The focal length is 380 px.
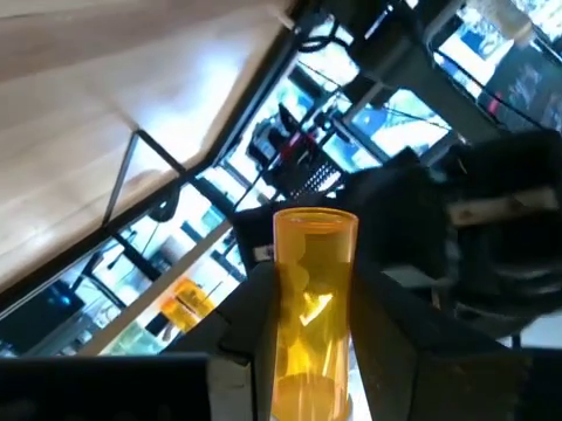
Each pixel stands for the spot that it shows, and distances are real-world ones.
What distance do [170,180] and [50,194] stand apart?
29.6 centimetres

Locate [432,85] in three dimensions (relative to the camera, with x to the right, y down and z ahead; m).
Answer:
(0.192, -0.158, 0.481)

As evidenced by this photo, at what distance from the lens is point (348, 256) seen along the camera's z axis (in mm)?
99

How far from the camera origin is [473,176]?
0.186 m

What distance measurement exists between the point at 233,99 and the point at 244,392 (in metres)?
0.582

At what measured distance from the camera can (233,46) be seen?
444mm

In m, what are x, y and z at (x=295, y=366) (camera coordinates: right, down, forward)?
(0.004, 0.041, 0.099)

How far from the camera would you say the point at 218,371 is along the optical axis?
39 mm

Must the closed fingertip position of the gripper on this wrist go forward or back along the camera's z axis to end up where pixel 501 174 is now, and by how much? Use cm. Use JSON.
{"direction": "forward", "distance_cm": 7.2}

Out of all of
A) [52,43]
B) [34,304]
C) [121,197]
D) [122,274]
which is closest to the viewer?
[52,43]

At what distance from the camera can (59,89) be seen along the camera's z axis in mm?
263

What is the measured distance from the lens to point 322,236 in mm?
96

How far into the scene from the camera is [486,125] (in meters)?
0.484

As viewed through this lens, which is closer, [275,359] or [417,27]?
[275,359]

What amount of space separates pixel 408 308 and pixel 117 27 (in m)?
0.276

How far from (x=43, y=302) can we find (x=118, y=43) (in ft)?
9.060

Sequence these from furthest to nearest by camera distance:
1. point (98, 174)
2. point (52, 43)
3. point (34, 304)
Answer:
point (34, 304) > point (98, 174) > point (52, 43)

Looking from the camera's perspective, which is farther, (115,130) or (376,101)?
(376,101)

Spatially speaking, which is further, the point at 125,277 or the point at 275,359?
the point at 125,277

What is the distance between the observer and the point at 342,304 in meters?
0.099

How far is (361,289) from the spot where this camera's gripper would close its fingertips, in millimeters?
23

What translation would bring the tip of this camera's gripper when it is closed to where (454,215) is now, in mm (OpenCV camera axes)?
(76, -16, 79)

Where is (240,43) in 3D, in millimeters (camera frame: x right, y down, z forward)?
(-48, -201, 455)

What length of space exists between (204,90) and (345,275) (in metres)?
0.430

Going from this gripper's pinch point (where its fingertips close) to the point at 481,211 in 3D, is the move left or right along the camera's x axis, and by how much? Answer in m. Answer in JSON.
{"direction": "right", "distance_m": 0.087}

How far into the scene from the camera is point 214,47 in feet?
1.337

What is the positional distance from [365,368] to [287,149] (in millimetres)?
2401
